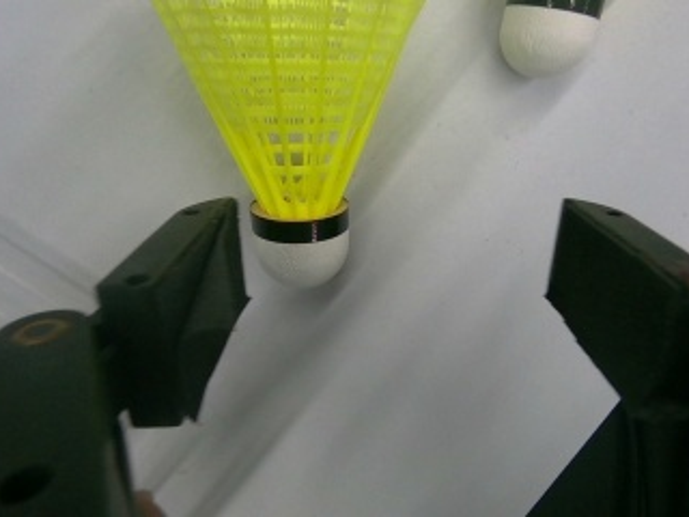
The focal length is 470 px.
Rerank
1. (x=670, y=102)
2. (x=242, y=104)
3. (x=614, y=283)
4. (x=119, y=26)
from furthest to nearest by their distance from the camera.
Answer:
(x=670, y=102), (x=119, y=26), (x=242, y=104), (x=614, y=283)

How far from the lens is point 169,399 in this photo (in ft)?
0.257

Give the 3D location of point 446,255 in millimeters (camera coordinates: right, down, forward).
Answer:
(34, -1, 153)

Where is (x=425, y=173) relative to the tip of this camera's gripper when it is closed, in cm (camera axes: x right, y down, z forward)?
(1.4, -2.3, 4.1)

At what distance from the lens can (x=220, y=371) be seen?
150 millimetres

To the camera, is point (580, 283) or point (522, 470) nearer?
point (580, 283)

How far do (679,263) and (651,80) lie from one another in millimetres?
111

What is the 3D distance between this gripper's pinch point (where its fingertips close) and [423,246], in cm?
4.6

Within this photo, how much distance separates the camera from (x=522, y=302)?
15.9 centimetres

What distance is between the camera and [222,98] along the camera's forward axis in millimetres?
107

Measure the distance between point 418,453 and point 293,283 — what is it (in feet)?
0.264

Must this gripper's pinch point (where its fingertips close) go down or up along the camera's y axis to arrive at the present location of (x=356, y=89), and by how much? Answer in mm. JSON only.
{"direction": "up", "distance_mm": 35}

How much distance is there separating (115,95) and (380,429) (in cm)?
13.1

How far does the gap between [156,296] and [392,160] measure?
0.306 feet

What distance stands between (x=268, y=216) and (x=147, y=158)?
45 mm

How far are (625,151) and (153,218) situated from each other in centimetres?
15.6

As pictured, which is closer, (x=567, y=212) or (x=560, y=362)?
(x=567, y=212)

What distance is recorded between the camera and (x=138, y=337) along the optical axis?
0.243 feet

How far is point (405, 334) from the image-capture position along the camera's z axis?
6.12 inches

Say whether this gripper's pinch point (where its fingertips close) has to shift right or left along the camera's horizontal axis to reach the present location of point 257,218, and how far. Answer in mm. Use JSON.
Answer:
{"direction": "left", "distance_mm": 35}

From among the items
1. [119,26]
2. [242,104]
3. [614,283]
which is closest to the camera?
[614,283]

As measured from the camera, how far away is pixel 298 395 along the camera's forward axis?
0.154m

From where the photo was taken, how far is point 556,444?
169mm

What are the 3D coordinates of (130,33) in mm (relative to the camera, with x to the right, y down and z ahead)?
(-59, -62, 133)

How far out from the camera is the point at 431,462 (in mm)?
164

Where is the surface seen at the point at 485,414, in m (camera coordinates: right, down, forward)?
(0.050, 0.056, 0.163)
